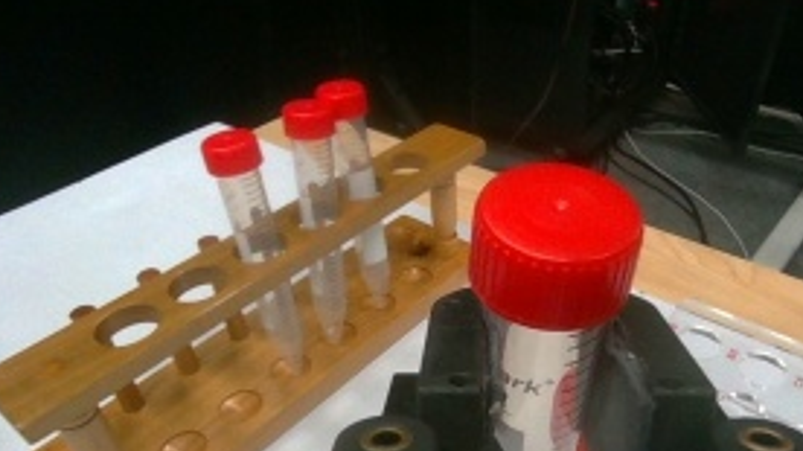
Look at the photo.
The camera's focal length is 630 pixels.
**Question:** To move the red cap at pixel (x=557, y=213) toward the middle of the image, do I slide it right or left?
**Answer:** Left.

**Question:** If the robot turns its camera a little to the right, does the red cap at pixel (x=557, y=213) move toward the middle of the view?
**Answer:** Yes.

